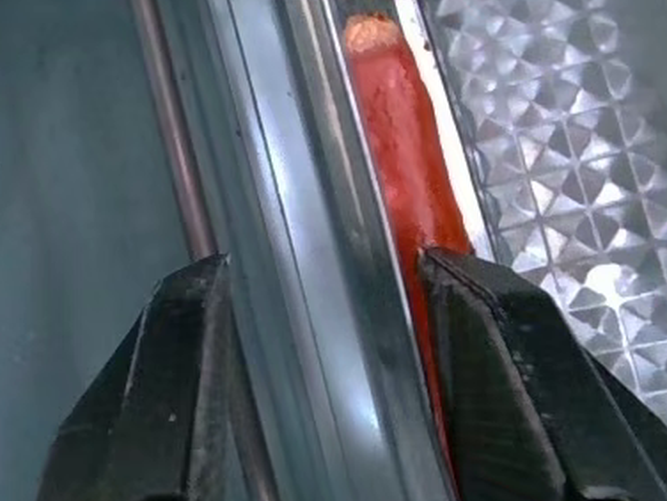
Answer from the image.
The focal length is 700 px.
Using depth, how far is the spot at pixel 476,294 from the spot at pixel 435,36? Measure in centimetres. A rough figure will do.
20 cm.
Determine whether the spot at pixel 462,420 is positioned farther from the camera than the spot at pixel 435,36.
No.
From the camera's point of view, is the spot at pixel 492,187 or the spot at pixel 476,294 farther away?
The spot at pixel 492,187.
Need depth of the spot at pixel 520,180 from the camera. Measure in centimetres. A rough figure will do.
24 cm.
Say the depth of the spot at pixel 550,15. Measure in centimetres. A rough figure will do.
25 cm.
